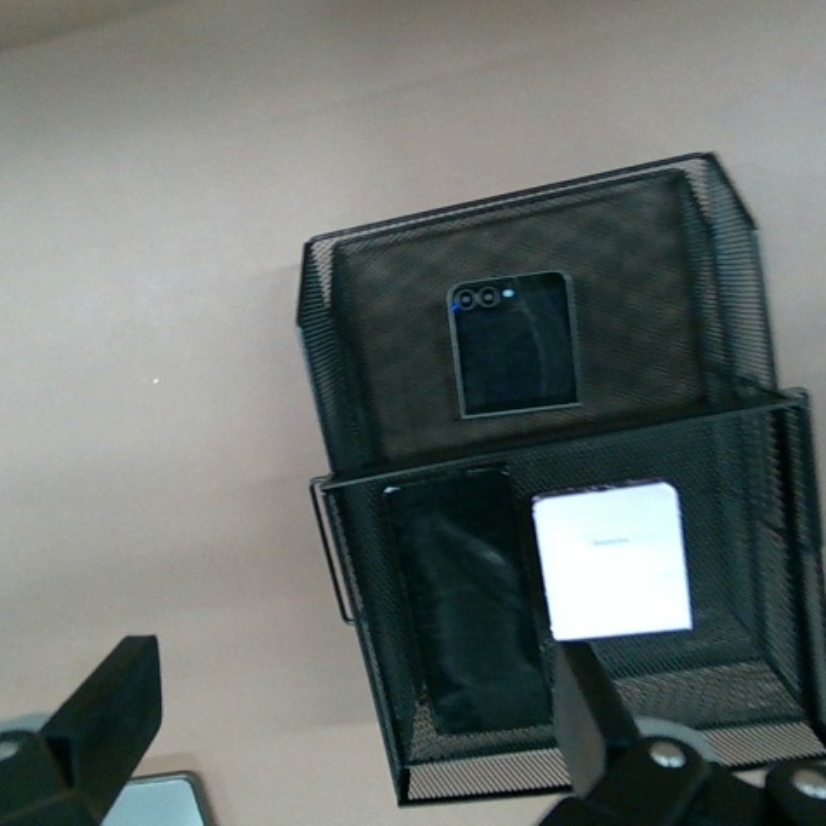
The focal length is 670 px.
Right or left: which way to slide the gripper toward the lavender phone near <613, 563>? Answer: That's right.
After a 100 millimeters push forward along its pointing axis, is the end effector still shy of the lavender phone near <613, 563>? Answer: Yes
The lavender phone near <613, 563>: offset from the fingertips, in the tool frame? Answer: Move the gripper 122 millimeters to the right, 43 millimeters down and 191 millimeters forward.
